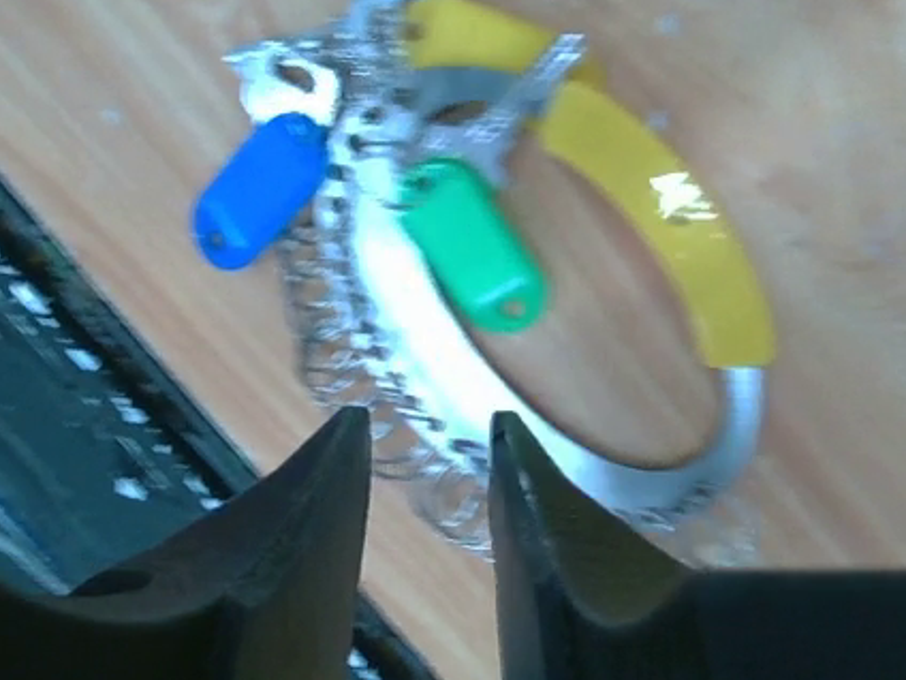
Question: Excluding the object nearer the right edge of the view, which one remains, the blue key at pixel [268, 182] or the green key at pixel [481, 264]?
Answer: The blue key.

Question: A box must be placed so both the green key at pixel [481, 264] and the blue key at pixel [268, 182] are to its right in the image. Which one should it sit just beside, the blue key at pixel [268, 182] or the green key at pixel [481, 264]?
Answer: The blue key.

